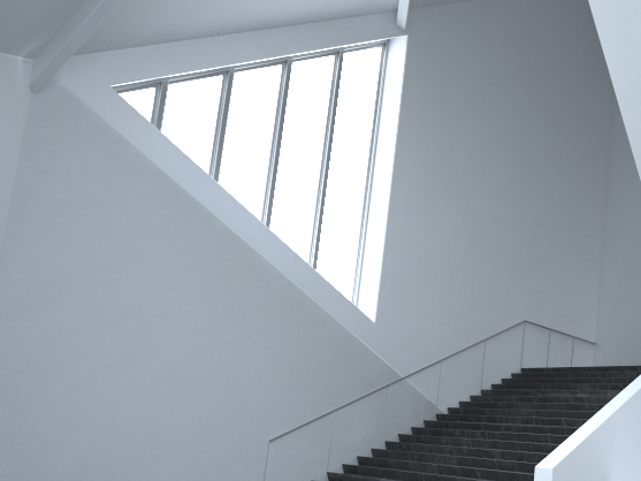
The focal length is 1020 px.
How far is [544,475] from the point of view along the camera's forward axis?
11.4m

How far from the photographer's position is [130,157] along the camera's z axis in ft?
51.3

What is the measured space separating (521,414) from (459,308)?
10.5 ft

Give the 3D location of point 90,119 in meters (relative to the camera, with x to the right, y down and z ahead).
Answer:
(-3.28, -1.74, 15.19)

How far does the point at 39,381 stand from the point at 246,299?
3922 mm

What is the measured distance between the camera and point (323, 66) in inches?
775

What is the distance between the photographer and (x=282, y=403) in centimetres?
1758

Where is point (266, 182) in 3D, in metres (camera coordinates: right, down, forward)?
(-0.94, -1.03, 18.37)

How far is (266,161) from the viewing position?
727 inches

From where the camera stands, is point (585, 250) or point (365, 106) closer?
point (365, 106)

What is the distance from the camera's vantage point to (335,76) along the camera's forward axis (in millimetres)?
19781

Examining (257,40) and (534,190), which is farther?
(534,190)

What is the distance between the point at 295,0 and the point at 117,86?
3.38 m

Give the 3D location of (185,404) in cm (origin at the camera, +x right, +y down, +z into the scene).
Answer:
(-208, 256, 1610)

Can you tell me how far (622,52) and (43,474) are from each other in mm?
9673

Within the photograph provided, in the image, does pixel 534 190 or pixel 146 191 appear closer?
pixel 146 191

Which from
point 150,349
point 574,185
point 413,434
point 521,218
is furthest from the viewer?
point 574,185

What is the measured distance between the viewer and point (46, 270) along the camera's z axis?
14.5m

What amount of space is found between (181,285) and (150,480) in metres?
2.99

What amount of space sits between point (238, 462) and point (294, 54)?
7165 millimetres

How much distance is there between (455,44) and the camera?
21.7 metres

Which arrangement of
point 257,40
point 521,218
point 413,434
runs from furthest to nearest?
point 521,218
point 413,434
point 257,40

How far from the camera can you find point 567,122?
82.1ft
